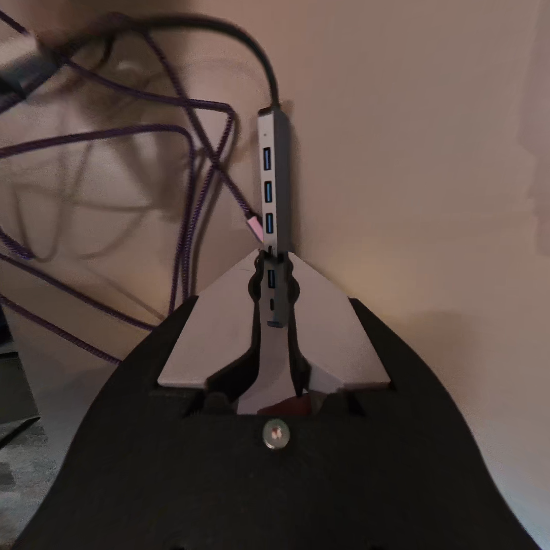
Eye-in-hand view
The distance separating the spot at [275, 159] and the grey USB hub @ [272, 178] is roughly 0.01 m.
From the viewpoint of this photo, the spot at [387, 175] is 0.16 m away.
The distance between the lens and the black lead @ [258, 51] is 0.15 m.
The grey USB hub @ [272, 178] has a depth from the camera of 0.14 m.
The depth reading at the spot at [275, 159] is 0.14 m.
